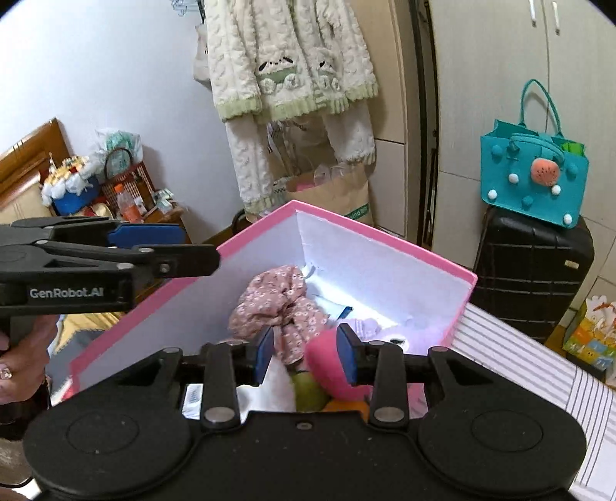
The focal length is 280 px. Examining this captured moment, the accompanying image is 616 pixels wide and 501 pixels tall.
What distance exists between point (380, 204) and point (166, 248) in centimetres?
123.4

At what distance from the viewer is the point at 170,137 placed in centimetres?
113.7

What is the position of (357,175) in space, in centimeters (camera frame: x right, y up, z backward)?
(21.1, 35.7, -106.0)

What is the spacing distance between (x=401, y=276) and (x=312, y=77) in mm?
771

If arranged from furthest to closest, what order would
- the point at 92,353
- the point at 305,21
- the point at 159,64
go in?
1. the point at 159,64
2. the point at 305,21
3. the point at 92,353

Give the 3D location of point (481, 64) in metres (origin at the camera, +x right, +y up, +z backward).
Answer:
(0.500, 0.571, -0.535)

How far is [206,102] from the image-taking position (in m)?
1.171

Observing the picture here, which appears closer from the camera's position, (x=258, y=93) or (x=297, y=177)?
(x=258, y=93)

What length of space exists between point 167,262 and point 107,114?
124.8cm

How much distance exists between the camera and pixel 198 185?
134.7cm

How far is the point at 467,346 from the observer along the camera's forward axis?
10.04 inches

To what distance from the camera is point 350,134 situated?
1.019 metres

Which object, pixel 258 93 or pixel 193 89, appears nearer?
pixel 258 93

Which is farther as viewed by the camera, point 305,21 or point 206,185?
point 206,185

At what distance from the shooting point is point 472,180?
0.789m

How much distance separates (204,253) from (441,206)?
0.980 metres

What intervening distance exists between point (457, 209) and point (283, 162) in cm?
87.4

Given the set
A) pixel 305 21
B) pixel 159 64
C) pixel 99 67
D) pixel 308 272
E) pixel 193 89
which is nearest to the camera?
pixel 308 272

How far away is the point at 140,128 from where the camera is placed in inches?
39.96

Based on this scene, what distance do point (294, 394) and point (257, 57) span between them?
2.677 feet

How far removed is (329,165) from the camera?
3.992ft

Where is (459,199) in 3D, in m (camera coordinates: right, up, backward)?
(0.537, 0.236, -0.862)

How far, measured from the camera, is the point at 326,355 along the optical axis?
0.205 meters
